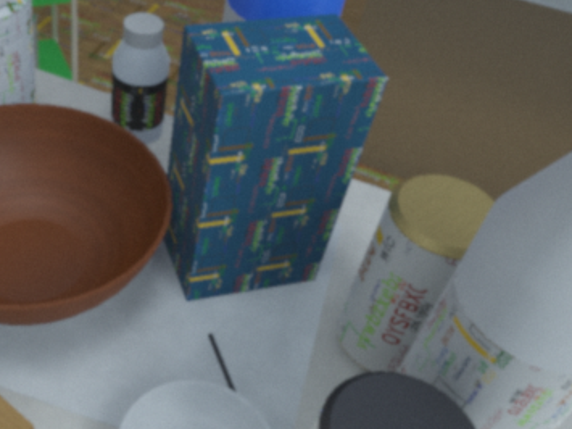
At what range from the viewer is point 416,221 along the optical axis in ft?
1.376

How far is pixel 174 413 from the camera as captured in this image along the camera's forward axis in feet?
1.413

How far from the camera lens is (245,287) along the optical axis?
0.514 metres

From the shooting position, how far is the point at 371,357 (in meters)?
0.479

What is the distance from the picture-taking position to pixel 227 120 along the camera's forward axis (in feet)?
1.310

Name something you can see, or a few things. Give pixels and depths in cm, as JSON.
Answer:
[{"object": "box", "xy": [265, 149], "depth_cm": 42.6}]
